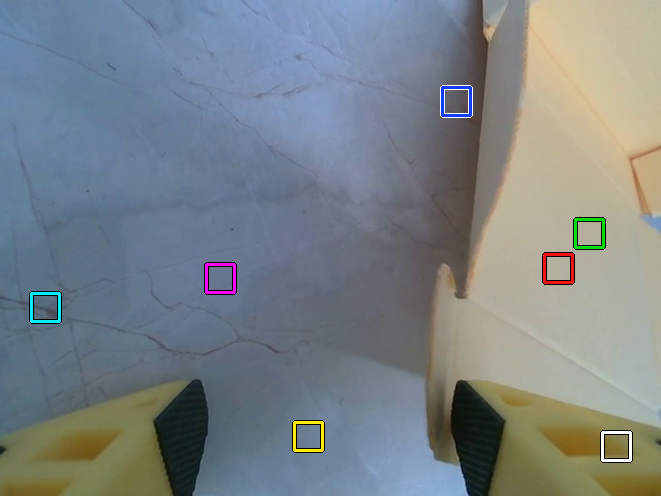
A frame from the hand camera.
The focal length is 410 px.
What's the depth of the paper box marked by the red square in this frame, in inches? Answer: 6.9 in
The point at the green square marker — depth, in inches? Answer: 7.7 in
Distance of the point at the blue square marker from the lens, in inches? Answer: 6.0 in
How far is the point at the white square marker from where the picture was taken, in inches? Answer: 2.4 in
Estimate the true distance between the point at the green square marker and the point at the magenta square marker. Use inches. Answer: 7.2 in
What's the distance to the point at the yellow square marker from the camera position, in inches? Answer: 4.3 in
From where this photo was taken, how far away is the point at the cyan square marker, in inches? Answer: 3.1 in
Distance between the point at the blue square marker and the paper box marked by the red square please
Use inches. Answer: 3.4 in
